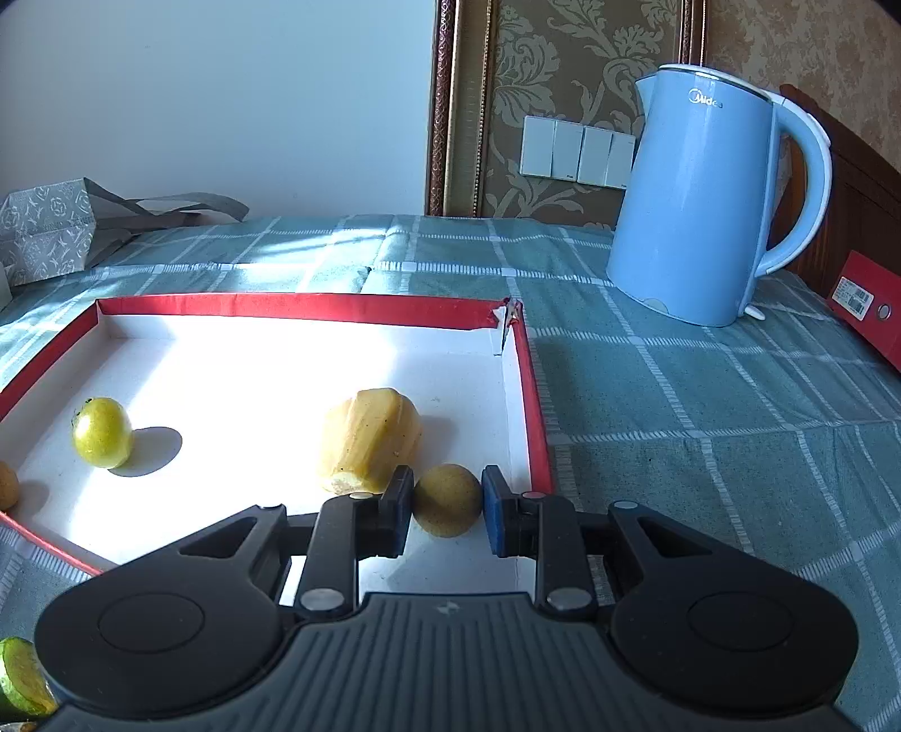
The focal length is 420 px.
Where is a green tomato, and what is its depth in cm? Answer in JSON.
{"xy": [101, 431], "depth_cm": 14.8}
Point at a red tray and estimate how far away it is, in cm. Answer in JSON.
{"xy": [532, 394], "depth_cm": 18.2}
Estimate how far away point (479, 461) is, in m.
0.193
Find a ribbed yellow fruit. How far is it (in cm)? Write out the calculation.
Location: (369, 440)
Edge pixels: (321, 436), (417, 448)
Size in pixels = √((417 - 321)² + (448 - 436)²) = 97 px
Real size ≈ 4.2 cm
Depth = focal length × real size / size in pixels = 420 × 4.2 / 97 = 18.2 cm
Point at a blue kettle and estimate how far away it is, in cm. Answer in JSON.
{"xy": [699, 203], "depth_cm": 29.3}
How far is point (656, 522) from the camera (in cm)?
7.8
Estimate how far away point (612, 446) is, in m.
0.208
